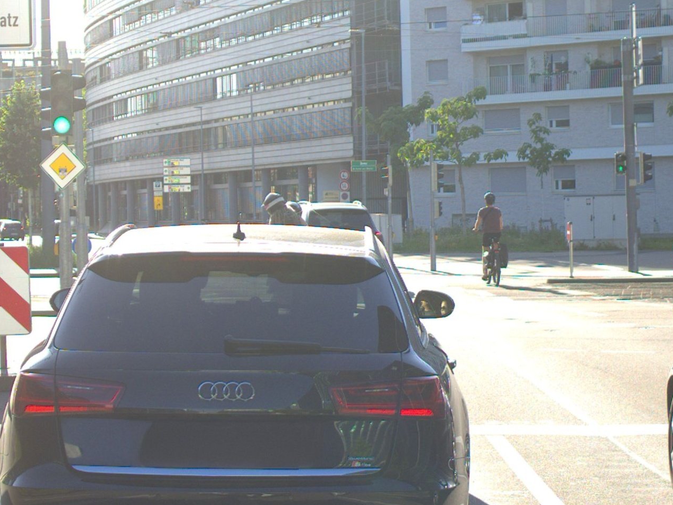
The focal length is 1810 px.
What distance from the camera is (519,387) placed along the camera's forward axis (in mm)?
15009

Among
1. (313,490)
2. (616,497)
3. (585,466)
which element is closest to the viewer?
(313,490)

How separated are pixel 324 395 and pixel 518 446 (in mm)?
5393

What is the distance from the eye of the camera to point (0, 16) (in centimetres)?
1642

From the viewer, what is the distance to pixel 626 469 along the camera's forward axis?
1077 centimetres

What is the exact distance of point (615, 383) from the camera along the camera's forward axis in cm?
1539

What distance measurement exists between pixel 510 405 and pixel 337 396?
7.57 meters

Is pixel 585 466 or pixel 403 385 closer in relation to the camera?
pixel 403 385

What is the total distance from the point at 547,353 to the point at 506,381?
2.87m

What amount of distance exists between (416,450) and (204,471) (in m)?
0.75

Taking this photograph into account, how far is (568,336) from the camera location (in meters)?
20.4

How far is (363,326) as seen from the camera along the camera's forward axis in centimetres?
644

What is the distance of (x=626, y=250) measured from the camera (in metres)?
58.7

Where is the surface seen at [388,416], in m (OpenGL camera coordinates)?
(0.18, -0.57, -6.38)

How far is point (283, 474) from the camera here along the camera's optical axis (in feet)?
21.0

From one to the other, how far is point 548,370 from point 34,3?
5.73 m

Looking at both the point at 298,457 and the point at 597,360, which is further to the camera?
the point at 597,360

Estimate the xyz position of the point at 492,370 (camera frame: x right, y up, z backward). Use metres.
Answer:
(1.42, -1.06, -16.48)

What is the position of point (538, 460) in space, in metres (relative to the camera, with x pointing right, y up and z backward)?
(1.24, -1.26, -11.12)

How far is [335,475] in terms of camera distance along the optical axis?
6.37m

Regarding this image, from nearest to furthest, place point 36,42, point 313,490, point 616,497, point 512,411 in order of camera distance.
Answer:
1. point 313,490
2. point 616,497
3. point 512,411
4. point 36,42

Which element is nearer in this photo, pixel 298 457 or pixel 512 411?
pixel 298 457

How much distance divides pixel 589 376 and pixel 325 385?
9856mm
